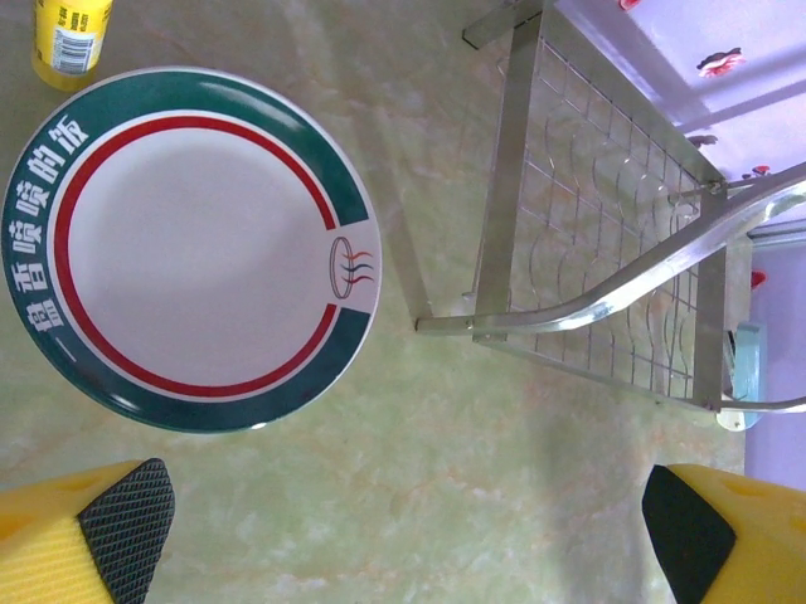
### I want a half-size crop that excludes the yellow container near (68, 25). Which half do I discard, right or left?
left

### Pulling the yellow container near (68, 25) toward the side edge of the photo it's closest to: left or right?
left

